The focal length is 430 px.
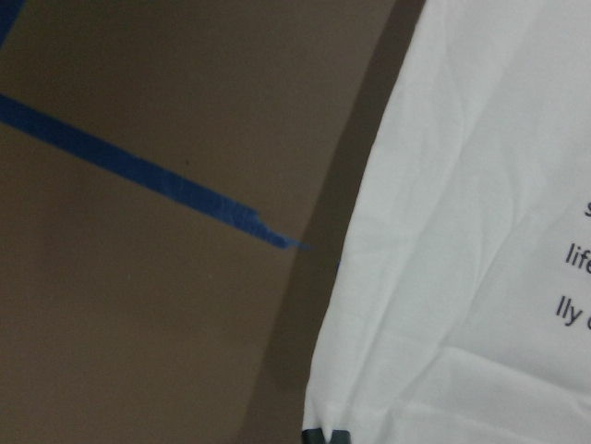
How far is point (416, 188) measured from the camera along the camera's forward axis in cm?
18.0

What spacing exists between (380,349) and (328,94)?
106mm

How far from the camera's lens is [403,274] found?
17.8cm

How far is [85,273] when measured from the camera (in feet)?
0.559

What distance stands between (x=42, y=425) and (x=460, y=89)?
222 mm

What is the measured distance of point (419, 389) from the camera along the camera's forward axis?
18.3cm

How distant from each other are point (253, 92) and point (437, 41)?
8.2cm

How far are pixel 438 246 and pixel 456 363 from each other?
5.2 centimetres

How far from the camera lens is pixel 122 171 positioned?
0.563ft

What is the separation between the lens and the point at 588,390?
7.97 inches

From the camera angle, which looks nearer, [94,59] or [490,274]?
[94,59]

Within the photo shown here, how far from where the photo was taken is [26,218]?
16.8cm

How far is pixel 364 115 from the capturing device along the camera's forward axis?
0.597ft

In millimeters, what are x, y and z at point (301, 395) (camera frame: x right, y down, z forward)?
(2, 72, 180)

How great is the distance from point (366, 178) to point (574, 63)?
0.382ft

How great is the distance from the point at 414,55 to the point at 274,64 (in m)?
0.059

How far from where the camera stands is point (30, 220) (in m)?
0.168

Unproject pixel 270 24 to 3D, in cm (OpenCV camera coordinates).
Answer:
(-1.1, -8.2, 17.7)

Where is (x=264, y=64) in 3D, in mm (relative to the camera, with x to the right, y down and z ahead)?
(-13, -66, 177)

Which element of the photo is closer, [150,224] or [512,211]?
[150,224]
